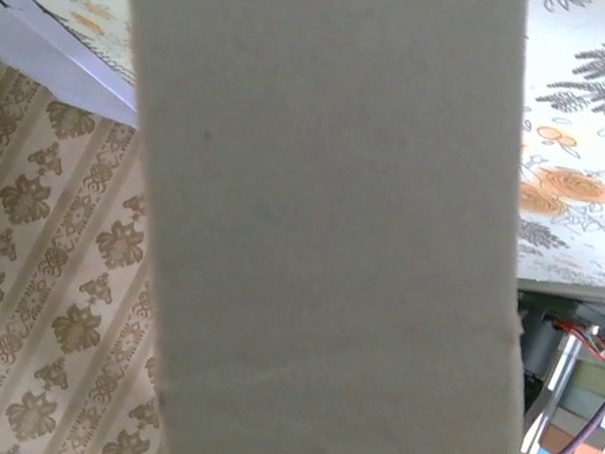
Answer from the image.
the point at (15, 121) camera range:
78.2 cm
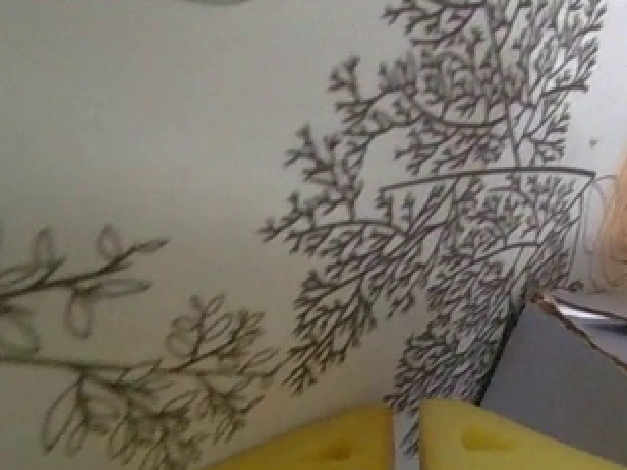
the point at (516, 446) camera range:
7.9 cm
